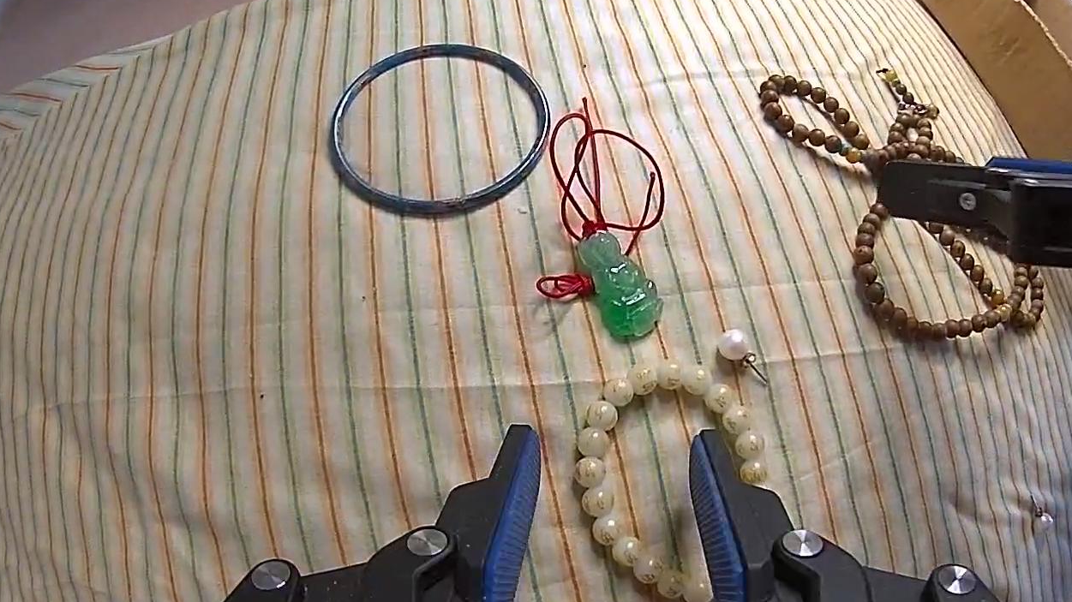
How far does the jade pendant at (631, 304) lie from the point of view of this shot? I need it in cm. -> 14.2 cm from the camera.
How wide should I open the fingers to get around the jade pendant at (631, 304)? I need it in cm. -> Something like 1.5 cm.
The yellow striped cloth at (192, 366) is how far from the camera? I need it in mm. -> About 112 mm from the camera.
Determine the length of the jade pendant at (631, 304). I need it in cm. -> Around 3.1 cm long.
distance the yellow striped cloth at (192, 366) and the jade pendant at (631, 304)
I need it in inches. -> That's roughly 5.0 in.
